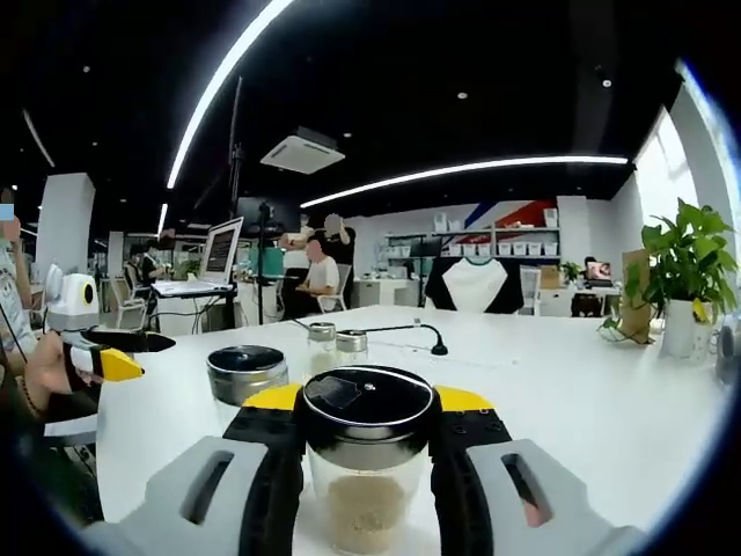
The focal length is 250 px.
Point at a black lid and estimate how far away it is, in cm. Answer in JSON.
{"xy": [237, 358], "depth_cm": 13.1}
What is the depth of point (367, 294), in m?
3.62
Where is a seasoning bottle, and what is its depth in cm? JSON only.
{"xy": [351, 341], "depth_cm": 32.1}
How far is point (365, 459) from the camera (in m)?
0.07
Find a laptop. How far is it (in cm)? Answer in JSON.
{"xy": [222, 240], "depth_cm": 81.7}
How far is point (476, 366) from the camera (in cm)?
40.7
